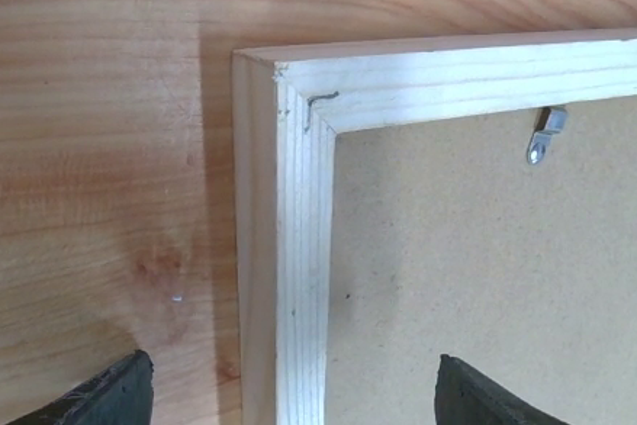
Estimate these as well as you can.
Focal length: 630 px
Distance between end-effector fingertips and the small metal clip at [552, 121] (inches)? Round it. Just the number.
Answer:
4
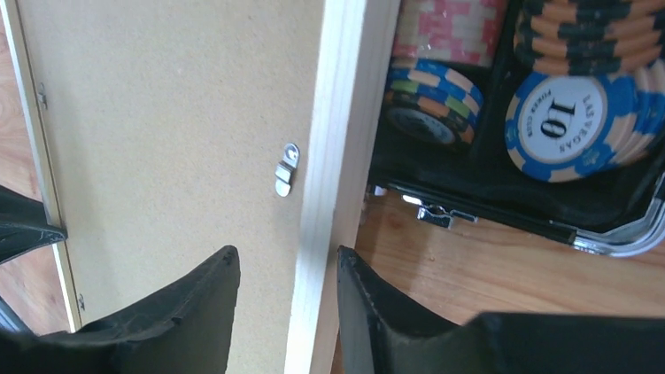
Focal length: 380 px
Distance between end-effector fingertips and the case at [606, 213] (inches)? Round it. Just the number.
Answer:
4
